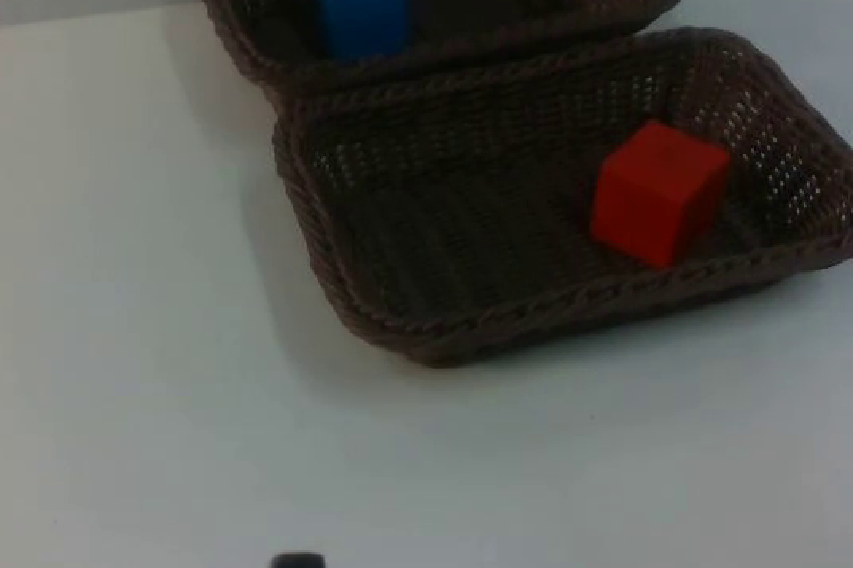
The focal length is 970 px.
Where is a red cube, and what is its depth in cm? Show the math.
Position in the image: (664, 182)
Edge pixels: (633, 255), (683, 133)
Size in the image = √((683 - 633)² + (255 - 133)²) = 132 px
Real size ≈ 6.9 cm
Depth = focal length · real size / size in the image = 970 · 6.9 / 132 = 50.7 cm
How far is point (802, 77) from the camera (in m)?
0.672
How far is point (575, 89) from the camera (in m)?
0.585
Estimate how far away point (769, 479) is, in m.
0.463
